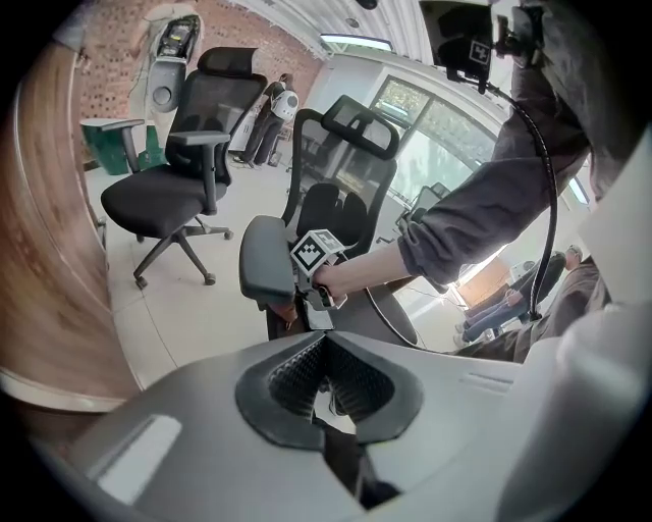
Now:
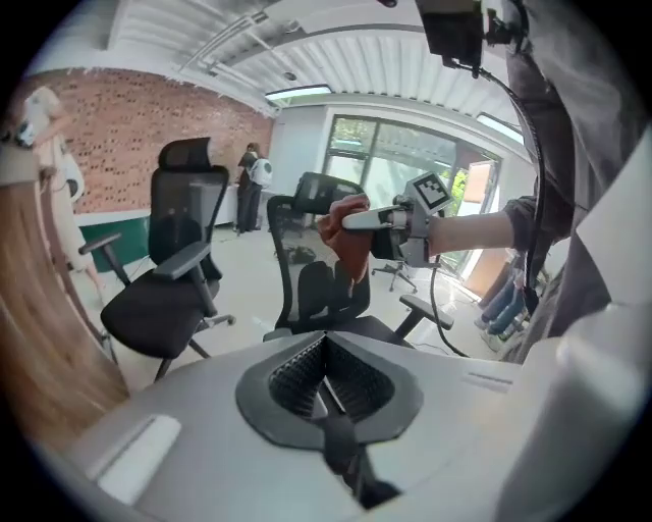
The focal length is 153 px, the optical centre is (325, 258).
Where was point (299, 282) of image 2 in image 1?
[306, 196]
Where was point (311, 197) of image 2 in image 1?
[342, 122]
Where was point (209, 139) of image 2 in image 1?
[255, 51]
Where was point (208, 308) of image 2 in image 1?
[209, 201]
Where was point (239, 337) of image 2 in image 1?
[230, 254]
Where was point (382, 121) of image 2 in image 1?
[436, 99]
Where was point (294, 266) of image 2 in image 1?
[306, 179]
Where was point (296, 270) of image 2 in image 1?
[307, 184]
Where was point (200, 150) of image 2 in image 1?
[244, 58]
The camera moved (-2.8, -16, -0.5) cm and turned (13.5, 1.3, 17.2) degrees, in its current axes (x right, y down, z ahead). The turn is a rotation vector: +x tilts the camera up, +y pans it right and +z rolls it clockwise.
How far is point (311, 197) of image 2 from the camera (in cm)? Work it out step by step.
In image 1: (342, 122)
Lens distortion: too large to triangulate
Depth ~ 58.4 cm
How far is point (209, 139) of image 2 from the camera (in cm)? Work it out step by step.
In image 1: (255, 51)
Lens distortion: too large to triangulate
Depth ~ 49.2 cm
